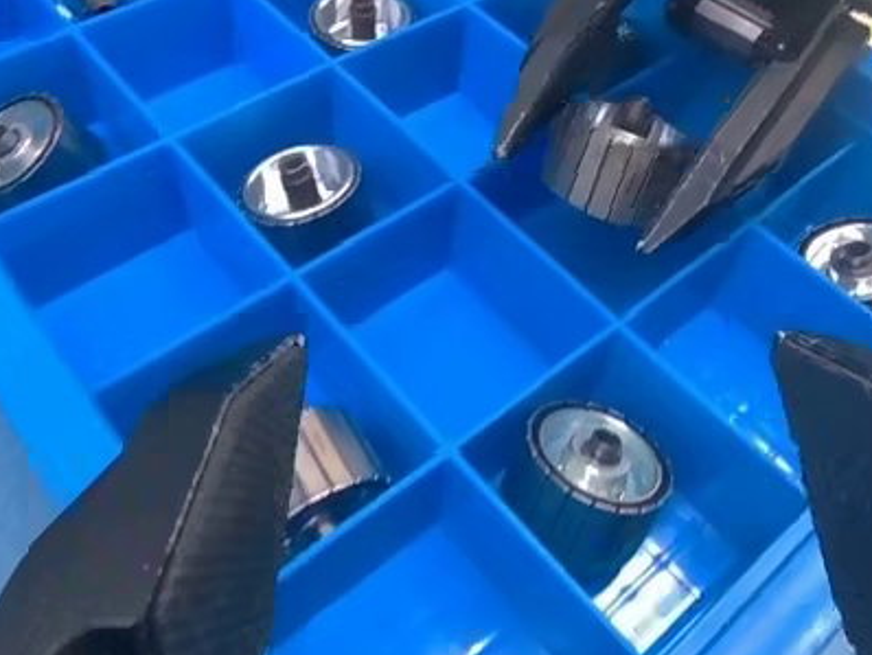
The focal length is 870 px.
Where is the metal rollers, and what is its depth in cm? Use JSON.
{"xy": [299, 182], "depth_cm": 24.4}
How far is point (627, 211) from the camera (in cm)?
22.8
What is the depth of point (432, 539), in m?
0.20
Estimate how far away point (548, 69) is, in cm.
23.1
